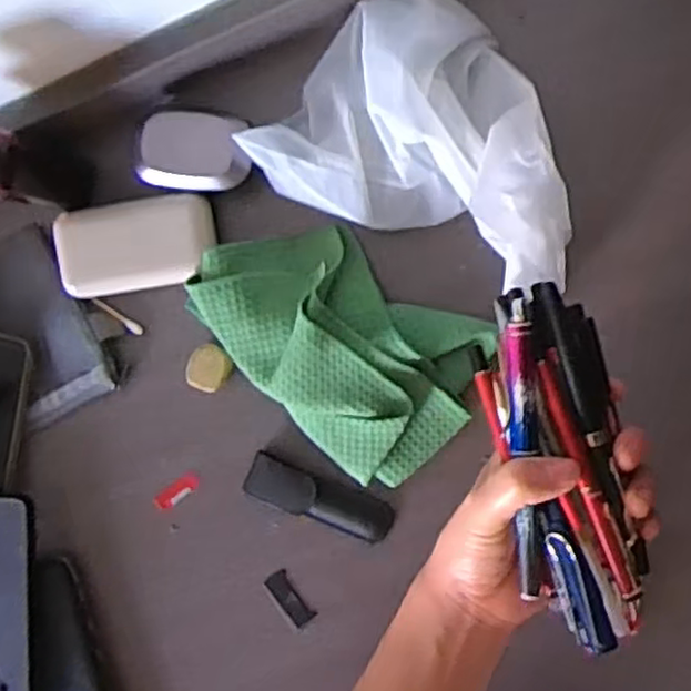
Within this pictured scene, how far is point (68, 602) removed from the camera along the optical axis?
1.791 ft

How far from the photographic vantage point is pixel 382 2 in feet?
1.491

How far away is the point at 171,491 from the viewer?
0.536m

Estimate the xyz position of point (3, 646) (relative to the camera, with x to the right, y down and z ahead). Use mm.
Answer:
(-239, 210, 551)

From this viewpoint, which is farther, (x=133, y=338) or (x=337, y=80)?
(x=133, y=338)

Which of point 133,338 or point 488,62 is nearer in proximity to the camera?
point 488,62

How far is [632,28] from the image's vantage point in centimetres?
47.2

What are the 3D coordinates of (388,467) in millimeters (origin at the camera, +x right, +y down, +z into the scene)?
(27, 77, 497)

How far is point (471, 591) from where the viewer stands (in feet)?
1.345

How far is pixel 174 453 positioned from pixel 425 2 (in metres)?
0.326

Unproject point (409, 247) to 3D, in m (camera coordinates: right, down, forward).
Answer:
(0.040, -0.061, 0.490)

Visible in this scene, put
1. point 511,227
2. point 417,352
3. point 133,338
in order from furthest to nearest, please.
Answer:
point 133,338, point 417,352, point 511,227

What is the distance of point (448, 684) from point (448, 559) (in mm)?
67

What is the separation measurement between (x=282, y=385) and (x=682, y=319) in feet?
0.842

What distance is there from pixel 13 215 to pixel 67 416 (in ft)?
0.449

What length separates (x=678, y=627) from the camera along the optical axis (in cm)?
51.2

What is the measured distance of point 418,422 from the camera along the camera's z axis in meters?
0.490

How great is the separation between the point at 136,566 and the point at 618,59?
0.452 metres

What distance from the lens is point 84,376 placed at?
53.4 cm

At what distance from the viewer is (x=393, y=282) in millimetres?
495

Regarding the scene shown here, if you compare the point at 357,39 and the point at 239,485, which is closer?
the point at 357,39

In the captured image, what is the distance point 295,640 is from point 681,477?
0.279 meters

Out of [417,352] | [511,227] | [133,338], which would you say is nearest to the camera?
[511,227]
